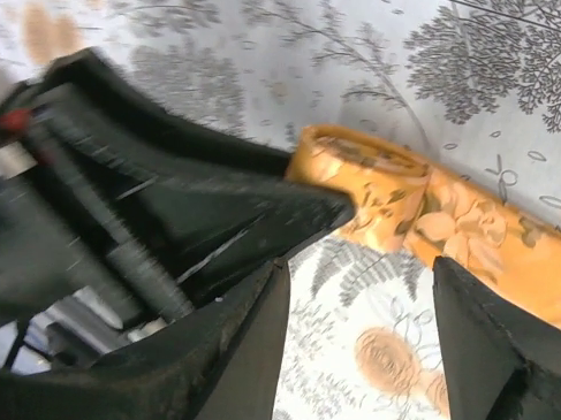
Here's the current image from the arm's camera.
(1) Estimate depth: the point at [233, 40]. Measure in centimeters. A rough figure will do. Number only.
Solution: 29
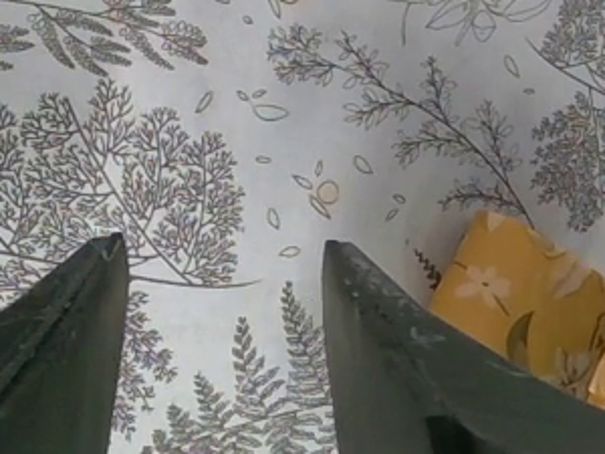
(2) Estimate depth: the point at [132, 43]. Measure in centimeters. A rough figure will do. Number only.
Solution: 23
